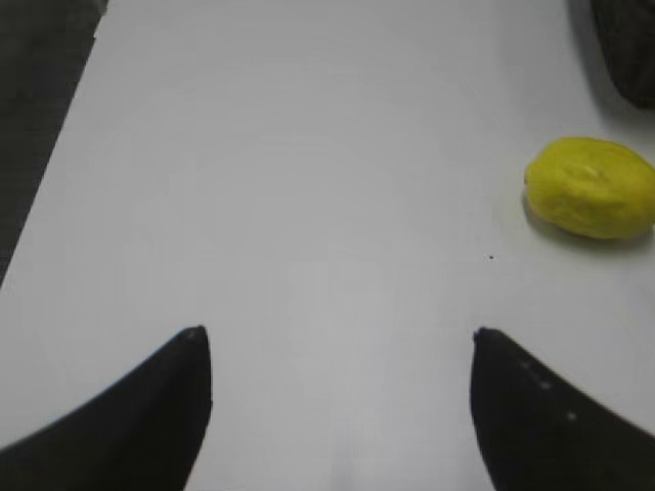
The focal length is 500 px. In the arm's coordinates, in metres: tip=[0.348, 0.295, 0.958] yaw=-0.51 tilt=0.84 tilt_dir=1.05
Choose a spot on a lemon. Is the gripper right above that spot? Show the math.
Lemon: pixel (592, 188)
Where the gripper would land: (330, 441)
Offset right in the image ~ 0.156 m
Offset up in the image ~ 0.138 m
Image right, in the arm's axes = (cos(yaw), sin(yaw)) = (cos(-0.51), sin(-0.51)) = (0.873, -0.488)
Image up, in the arm's axes = (-sin(yaw), cos(yaw)) = (0.488, 0.873)
Move = offset right * image right + offset up * image up = 0.156 * (0.873, -0.488) + 0.138 * (0.488, 0.873) = (0.204, 0.044) m
Goal = tip + move = (0.348, 0.295) + (0.204, 0.044) = (0.552, 0.339) m
Distance to move = sqrt(0.204**2 + 0.044**2) = 0.209 m
Lined up (within 0.02 m)? 0.209 >= 0.02, so no
